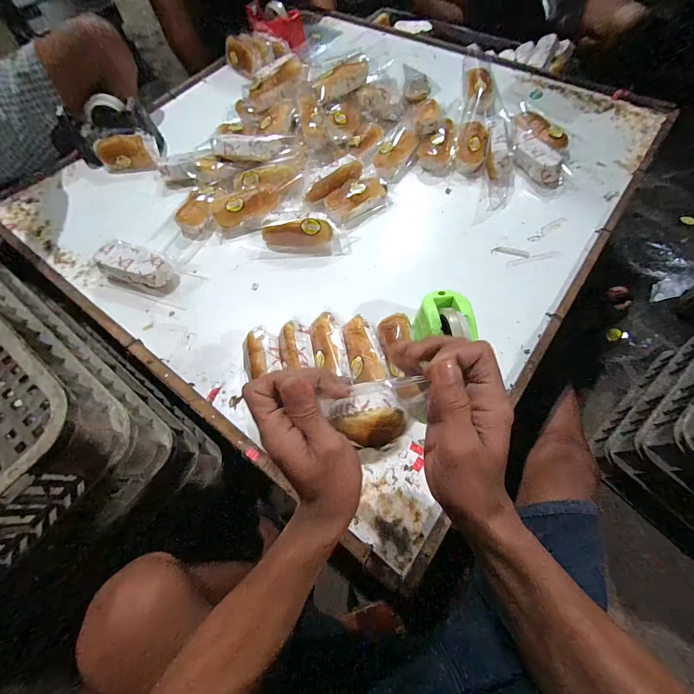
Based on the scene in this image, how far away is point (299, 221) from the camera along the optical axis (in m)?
0.614

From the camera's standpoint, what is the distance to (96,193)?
0.764 metres

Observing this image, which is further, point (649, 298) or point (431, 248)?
point (649, 298)

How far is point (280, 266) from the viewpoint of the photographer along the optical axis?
0.636m

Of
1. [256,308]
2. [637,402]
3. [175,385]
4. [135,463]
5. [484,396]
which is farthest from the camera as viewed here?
[637,402]

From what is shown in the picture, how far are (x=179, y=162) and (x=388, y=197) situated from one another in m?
0.488

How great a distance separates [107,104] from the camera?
73.4 cm

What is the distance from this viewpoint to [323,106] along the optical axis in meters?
0.746

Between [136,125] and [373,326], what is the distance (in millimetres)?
772

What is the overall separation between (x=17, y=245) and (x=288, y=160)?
601 millimetres

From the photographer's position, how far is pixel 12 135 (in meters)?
0.796

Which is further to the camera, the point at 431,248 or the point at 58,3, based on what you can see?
the point at 58,3

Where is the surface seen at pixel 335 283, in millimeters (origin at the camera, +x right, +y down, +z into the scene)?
(-22, -121, 613)

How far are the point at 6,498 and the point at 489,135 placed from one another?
962 millimetres

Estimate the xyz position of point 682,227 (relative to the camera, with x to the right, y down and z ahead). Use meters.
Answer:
(1.046, -0.372, 0.995)

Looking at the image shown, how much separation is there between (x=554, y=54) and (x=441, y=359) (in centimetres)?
135.9

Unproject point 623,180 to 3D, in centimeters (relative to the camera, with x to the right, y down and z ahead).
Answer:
(60.3, -36.3, 69.6)

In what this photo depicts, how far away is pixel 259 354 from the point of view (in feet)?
1.573

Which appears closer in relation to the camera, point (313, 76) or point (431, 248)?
point (431, 248)

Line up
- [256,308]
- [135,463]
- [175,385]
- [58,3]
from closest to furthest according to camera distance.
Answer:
[135,463], [175,385], [256,308], [58,3]

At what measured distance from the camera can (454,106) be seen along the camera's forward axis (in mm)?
795

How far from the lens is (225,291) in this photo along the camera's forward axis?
2.045 feet

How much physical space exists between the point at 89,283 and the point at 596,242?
99.6 cm
